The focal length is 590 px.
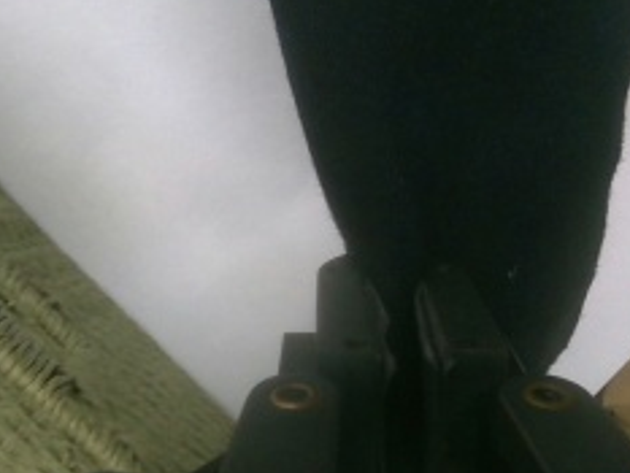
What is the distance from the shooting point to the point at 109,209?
0.929 ft

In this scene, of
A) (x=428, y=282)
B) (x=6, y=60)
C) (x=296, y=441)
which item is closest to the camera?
(x=296, y=441)

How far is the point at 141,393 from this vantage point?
21.8 centimetres

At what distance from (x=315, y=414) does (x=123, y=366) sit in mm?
173

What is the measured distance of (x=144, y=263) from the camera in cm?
28.5

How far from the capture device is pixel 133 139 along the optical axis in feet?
0.935

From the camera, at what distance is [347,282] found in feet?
0.378

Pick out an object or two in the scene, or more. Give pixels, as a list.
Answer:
- black cloth (461, 120)

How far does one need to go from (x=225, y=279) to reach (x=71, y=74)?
0.394 feet

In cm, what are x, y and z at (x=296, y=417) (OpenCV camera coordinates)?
(-0.2, 2.2, 6.9)

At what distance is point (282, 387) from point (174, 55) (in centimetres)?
24.6

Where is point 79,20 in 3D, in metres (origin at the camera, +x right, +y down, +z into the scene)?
(-0.110, -0.101, 0.282)

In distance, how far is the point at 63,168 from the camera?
280 mm

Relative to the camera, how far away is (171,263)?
0.942ft

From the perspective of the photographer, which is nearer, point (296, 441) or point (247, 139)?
point (296, 441)

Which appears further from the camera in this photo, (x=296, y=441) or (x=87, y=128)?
(x=87, y=128)

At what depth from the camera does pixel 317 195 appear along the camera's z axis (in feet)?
0.975

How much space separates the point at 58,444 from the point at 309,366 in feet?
0.772
